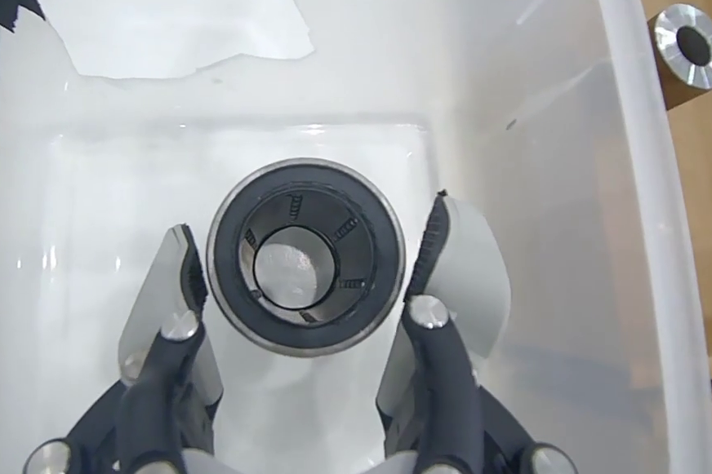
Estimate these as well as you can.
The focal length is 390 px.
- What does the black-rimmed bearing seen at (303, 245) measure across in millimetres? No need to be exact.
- Approx. 50mm.
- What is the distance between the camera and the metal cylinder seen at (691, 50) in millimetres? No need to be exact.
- Approx. 142mm.
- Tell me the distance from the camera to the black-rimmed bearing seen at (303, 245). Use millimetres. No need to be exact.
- Approx. 166mm.
